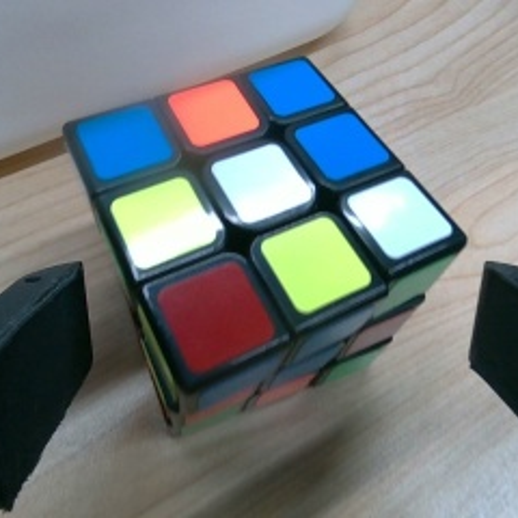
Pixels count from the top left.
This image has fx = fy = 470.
### Give your best guess for how wide the cube at <264, 232> is. I need it in meters.
0.056 m

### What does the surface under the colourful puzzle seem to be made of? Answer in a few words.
Light wood or wood-look laminate

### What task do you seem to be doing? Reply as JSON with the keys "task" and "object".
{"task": "reaching to grasp", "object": "puzzle with coloured squares"}

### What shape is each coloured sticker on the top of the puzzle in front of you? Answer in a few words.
Square with rounded corners

